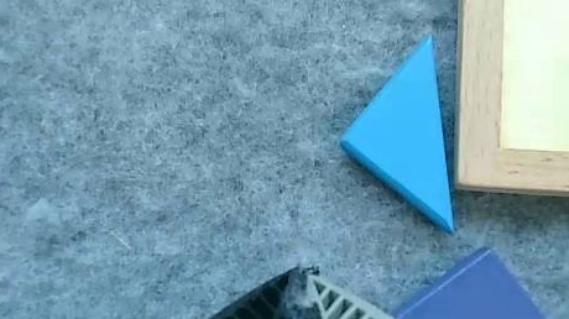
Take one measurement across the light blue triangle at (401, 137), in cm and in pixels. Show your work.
Physical size ≈ 2.3 cm
Edges: (341, 144), (444, 133)
Size in the image = √((444 − 341)² + (144 − 133)²) = 104 px
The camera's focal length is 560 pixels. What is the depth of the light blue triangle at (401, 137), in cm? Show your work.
Depth = focal length × physical size / size in the image = 560 × 2.3 / 104 = 12.4 cm
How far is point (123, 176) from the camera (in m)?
0.140
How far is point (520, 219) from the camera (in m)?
0.132
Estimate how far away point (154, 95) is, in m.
0.142
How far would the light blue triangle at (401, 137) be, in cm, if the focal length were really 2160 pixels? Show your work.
Depth = focal length × physical size / size in the image = 2160 × 2.3 / 104 = 47.8 cm
